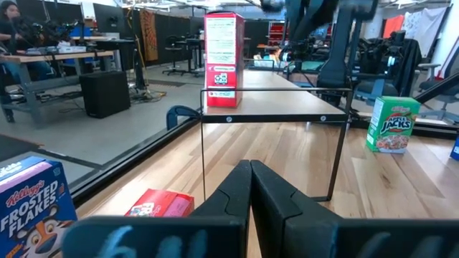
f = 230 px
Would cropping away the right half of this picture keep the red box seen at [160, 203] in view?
Yes
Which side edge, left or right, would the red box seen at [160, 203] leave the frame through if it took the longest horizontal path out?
Right
